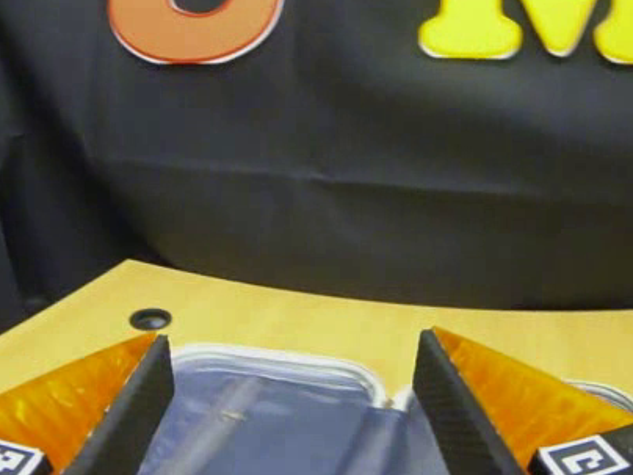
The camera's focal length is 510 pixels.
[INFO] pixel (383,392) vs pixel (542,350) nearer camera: Pixel (383,392)
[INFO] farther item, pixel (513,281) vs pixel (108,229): Pixel (108,229)
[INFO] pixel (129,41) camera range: 60 cm
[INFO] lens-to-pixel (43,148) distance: 69 cm
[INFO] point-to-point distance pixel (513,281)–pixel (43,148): 71 cm
